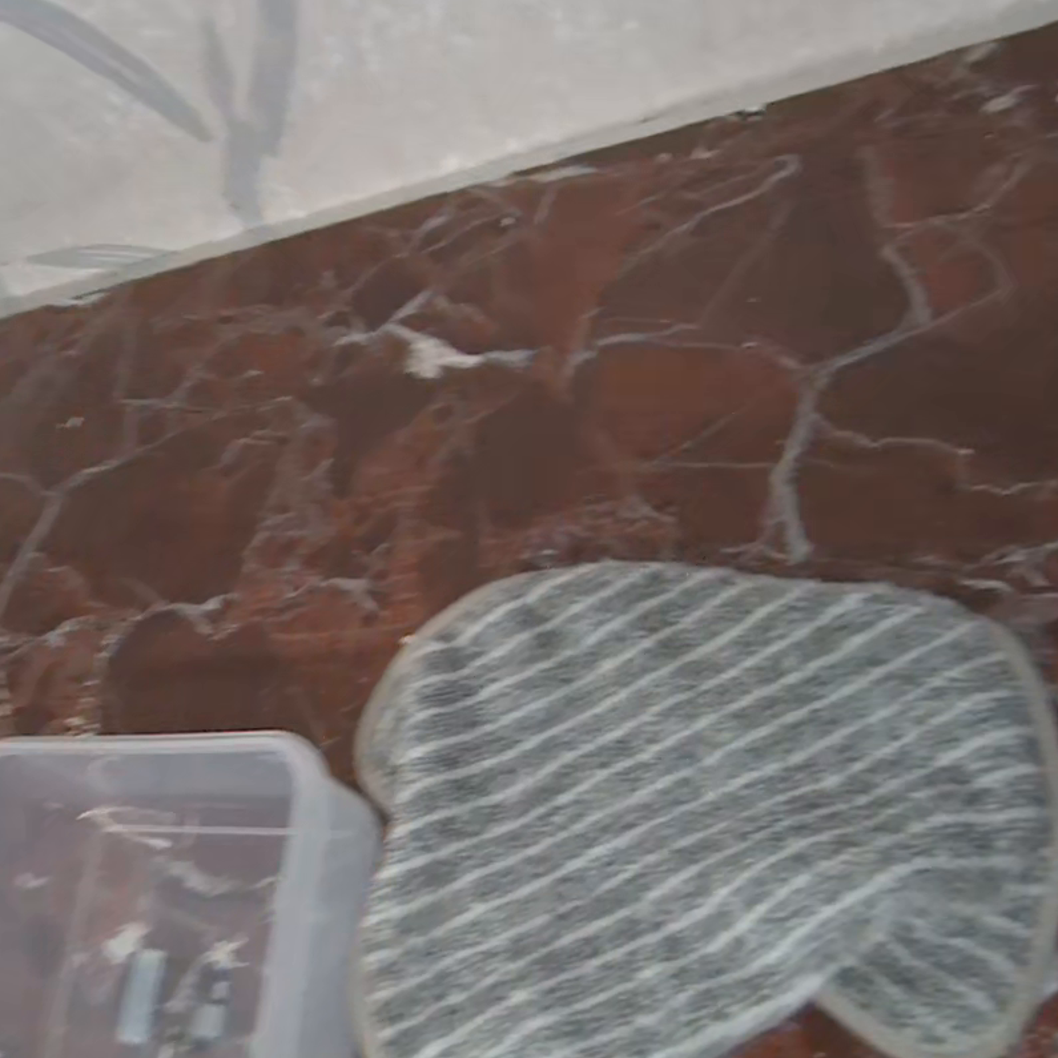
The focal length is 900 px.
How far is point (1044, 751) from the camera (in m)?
0.284
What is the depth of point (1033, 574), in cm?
32.1
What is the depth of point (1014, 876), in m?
0.274
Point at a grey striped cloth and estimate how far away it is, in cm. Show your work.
Location: (724, 800)
Edges: (359, 945), (1053, 722)
Span in the image = √((1053 − 359)² + (945 − 722)²) = 729 px
Actual span ≈ 24.2 cm
Depth = focal length × actual span ÷ span in the image = 900 × 24.2 ÷ 729 = 29.9 cm
